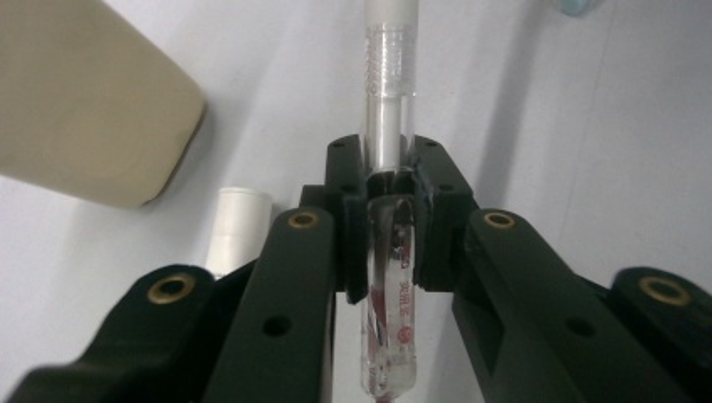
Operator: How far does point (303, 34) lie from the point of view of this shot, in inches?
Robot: Looks like 8.1 in.
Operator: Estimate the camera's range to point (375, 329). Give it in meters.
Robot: Approximately 0.092 m.
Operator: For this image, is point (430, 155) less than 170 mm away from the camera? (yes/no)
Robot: yes
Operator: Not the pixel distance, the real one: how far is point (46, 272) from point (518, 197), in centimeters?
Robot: Just about 25.8 cm.
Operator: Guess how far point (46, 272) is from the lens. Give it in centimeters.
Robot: Depth: 21.2 cm.
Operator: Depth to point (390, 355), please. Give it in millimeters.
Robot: I'd say 91 mm.
